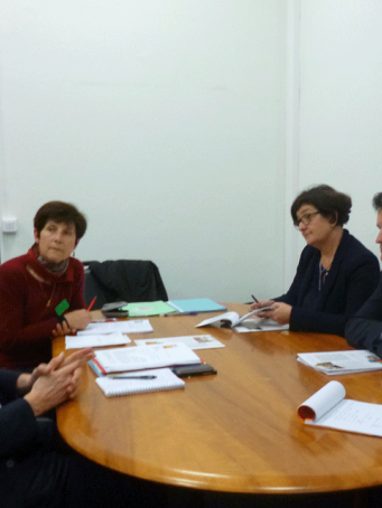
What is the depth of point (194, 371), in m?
1.731
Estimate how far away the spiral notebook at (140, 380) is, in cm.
160.6
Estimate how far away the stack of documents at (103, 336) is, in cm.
231.8
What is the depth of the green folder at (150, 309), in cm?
292.4
